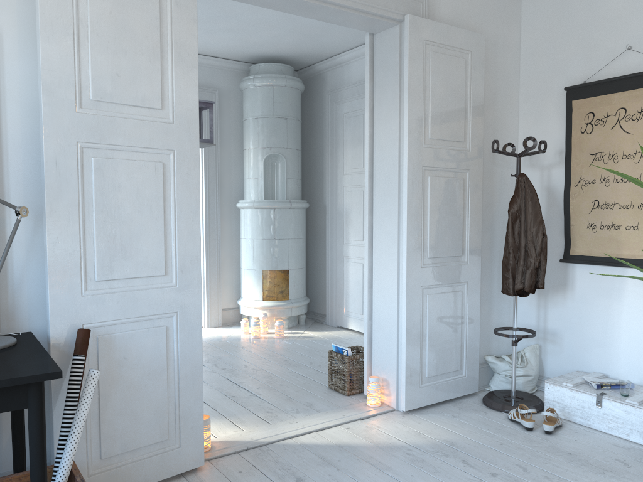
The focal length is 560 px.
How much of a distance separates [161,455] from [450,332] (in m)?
1.90

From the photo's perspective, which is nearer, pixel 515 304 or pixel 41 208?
pixel 41 208

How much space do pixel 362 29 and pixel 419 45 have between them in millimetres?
367

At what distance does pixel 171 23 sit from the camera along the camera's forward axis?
7.91 ft

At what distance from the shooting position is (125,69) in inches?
89.7

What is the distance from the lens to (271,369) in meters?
4.31

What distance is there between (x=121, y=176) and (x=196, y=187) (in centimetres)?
35

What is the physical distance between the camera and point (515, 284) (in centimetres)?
336

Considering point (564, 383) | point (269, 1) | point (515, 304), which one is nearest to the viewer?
point (269, 1)

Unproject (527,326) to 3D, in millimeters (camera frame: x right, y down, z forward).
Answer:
(1454, 534, 3936)

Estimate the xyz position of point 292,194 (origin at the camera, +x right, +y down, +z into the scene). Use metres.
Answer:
(-0.30, -0.59, 5.77)

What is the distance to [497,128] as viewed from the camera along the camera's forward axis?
12.5 feet

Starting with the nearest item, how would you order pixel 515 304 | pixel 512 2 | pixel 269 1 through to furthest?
pixel 269 1, pixel 515 304, pixel 512 2

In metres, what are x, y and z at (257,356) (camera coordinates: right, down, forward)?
(-0.54, 0.89, 4.71)

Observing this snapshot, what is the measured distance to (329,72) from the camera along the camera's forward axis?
593cm

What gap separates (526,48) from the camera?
12.6 feet

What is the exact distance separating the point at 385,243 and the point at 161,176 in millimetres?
1525

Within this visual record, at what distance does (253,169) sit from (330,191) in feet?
2.76

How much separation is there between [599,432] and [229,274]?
13.1 ft

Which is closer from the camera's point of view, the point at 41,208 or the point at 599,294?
the point at 41,208

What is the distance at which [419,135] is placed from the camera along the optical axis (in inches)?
129

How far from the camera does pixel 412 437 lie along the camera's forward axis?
302 cm
